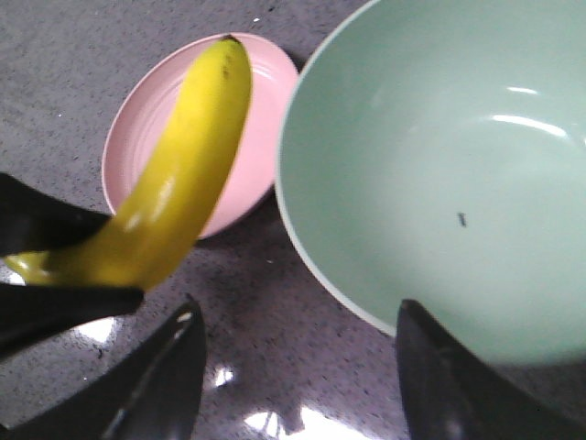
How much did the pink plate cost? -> I can't tell the plate's price from the photo.
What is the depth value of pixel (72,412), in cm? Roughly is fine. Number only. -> 7
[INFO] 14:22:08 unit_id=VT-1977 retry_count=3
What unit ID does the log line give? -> VT-1977
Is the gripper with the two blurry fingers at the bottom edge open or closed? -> It's open
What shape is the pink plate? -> Round
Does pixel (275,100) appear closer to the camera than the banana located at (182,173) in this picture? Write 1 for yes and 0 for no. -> 0
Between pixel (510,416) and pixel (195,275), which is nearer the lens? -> pixel (510,416)
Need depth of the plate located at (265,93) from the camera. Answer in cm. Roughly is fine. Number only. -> 38
